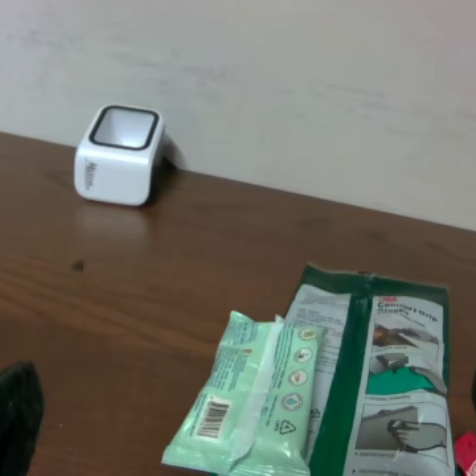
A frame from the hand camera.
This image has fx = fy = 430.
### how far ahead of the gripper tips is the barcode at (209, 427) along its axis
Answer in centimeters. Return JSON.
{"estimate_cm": 11.2}

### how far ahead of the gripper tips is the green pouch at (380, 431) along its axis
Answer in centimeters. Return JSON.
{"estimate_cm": 10.9}

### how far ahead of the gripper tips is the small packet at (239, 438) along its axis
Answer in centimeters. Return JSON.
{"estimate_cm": 10.3}

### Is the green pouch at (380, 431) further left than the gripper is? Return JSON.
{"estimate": false}

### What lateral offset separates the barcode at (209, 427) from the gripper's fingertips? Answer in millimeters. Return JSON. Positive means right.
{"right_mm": -24}

